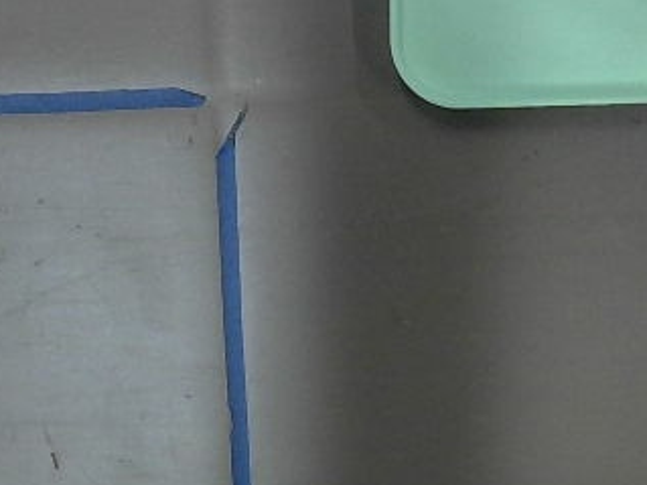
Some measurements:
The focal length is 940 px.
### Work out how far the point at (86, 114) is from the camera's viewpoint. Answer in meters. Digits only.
0.476

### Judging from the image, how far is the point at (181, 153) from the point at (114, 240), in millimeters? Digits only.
58

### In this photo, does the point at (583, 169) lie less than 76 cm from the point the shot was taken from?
yes

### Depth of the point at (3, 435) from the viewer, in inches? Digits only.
19.9

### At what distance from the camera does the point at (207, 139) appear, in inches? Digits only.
18.9

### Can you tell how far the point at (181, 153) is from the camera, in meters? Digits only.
0.481

